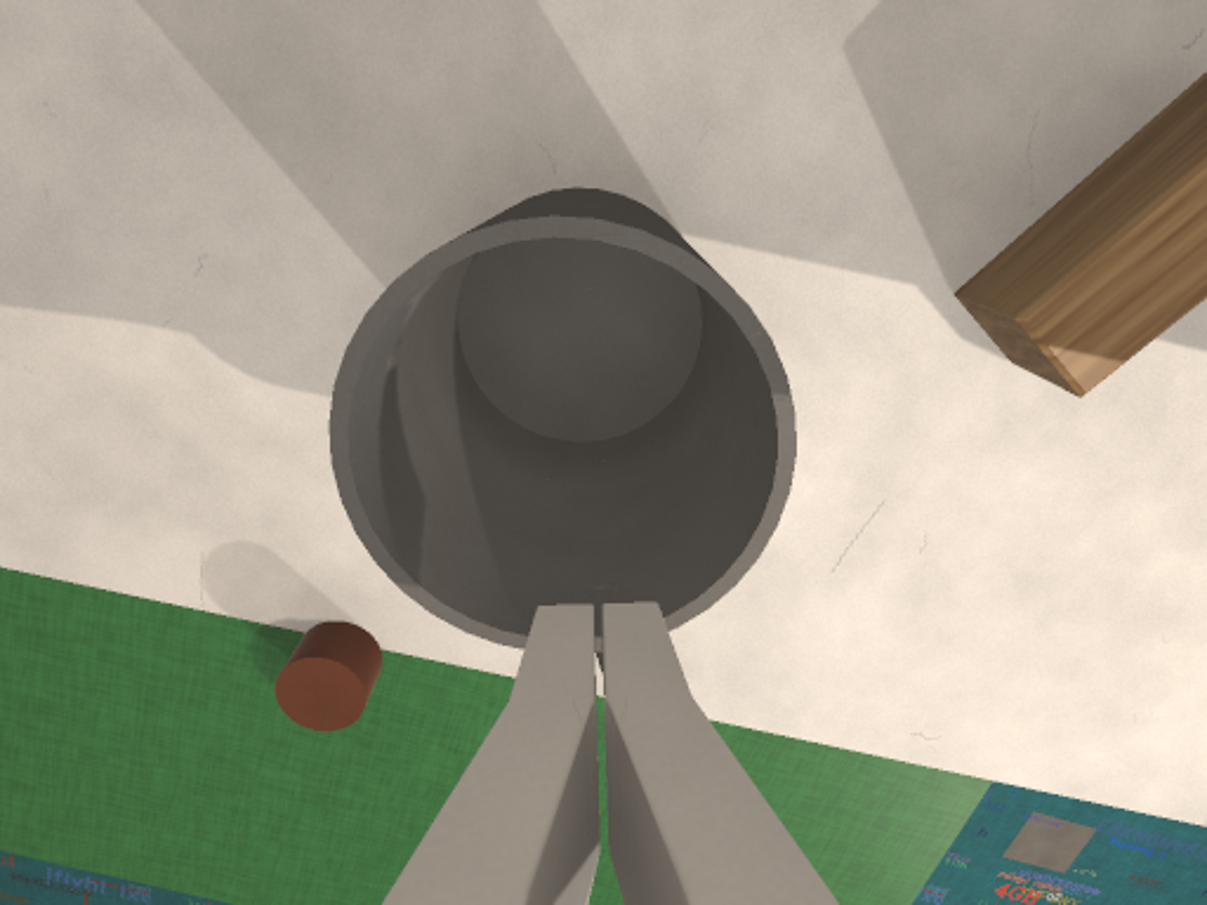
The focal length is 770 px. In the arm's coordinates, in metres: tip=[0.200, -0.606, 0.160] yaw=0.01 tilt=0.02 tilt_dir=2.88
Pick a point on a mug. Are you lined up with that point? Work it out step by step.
Mug: at (562, 420)
Spot straight below the gripper: (601, 389)
Offset right in the image ≈ -0.012 m
Offset up in the image ≈ -0.010 m
Image right, in the arm's axes = (cos(yaw), sin(yaw)) = (cos(0.01), sin(0.01)) = (1.000, 0.010)
Image up, in the arm's axes = (-sin(yaw), cos(yaw)) = (-0.010, 1.000)
Move = offset right × image right + offset up × image up = -0.012 × (1.000, 0.010) + (-0.010) × (-0.010, 1.000) = (-0.012, -0.010) m
Goal = tip + move = (0.200, -0.606) + (-0.012, -0.010) = (0.188, -0.616) m
Length of the move = √((-0.012)² + (-0.010)²) = 0.016 m
Lined up (within 0.02 m)? 0.016 < 0.02, so yes
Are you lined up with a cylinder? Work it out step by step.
Cylinder: at (328, 677)
Spot straight below the gripper: (601, 389)
Offset right in the image ≈ -0.088 m
Offset up in the image ≈ -0.088 m
Image right, in the arm's axes = (cos(yaw), sin(yaw)) = (cos(0.01), sin(0.01)) = (1.000, 0.010)
Image up, in the arm's axes = (-sin(yaw), cos(yaw)) = (-0.010, 1.000)
Move = offset right × image right + offset up × image up = -0.088 × (1.000, 0.010) + (-0.088) × (-0.010, 1.000) = (-0.087, -0.089) m
Goal = tip + move = (0.200, -0.606) + (-0.087, -0.089) = (0.113, -0.695) m
Length of the move = √((-0.087)² + (-0.089)²) = 0.124 m
Lined up (within 0.02 m)? 0.124 ≥ 0.02, so no
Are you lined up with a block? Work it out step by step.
Block: at (1106, 258)
Spot straight below the gripper: (601, 389)
Offset right in the image ≈ 0.118 m
Offset up in the image ≈ 0.040 m
Image right, in the arm's axes = (cos(yaw), sin(yaw)) = (cos(0.01), sin(0.01)) = (1.000, 0.010)
Image up, in the arm's axes = (-sin(yaw), cos(yaw)) = (-0.010, 1.000)
Move = offset right × image right + offset up × image up = 0.118 × (1.000, 0.010) + 0.040 × (-0.010, 1.000) = (0.118, 0.041) m
Goal = tip + move = (0.200, -0.606) + (0.118, 0.041) = (0.318, -0.565) m
Length of the move = √(0.118² + 0.041²) = 0.125 m
Lined up (within 0.02 m)? 0.125 ≥ 0.02, so no
